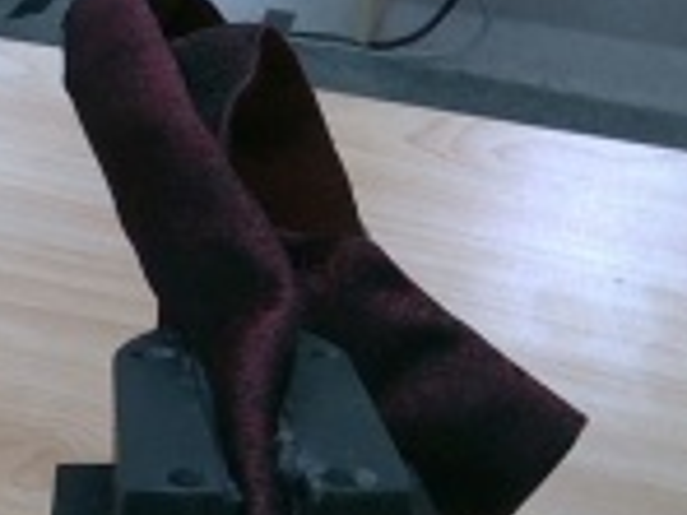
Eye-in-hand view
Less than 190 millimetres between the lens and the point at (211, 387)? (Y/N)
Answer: Y
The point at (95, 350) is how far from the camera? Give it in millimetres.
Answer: 292 millimetres
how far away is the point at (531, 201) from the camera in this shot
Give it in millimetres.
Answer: 356 millimetres
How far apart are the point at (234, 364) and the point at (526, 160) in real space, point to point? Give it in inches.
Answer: 11.5 inches
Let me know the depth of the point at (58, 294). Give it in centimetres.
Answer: 30.7 centimetres
